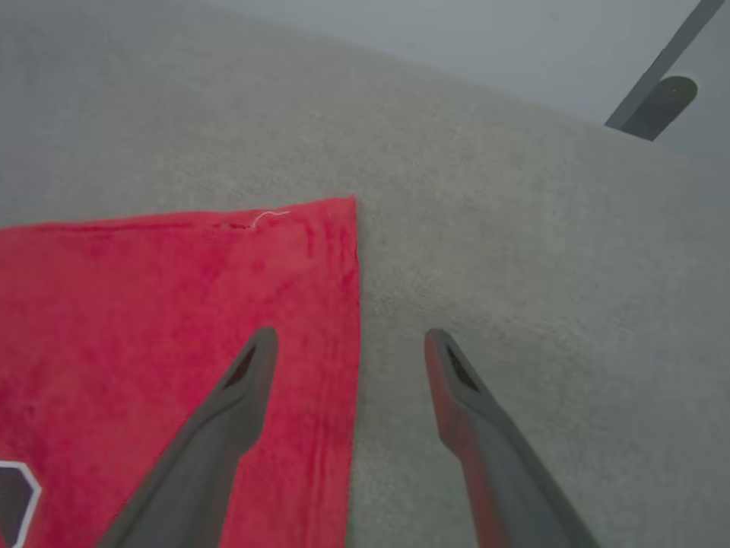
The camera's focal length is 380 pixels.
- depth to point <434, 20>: 0.402 meters
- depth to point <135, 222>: 0.213 meters
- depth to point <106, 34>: 0.273 meters
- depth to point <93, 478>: 0.162 meters
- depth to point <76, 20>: 0.279 meters
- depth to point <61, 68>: 0.257 meters
